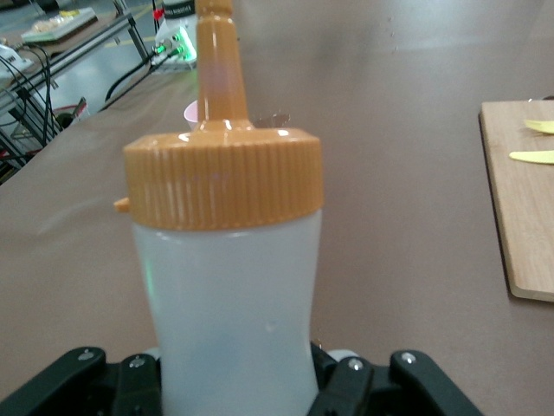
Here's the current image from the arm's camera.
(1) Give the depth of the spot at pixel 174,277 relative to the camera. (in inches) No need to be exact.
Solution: ~3 inches
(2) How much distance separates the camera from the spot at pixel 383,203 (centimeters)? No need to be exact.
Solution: ~44 centimeters
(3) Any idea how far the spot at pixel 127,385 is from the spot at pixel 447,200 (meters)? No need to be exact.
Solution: ~0.41 meters
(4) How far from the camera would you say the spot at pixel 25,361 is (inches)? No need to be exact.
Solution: ~15 inches
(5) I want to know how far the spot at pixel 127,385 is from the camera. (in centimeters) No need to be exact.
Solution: ~10 centimeters
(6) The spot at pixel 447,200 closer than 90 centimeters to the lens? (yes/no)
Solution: Yes
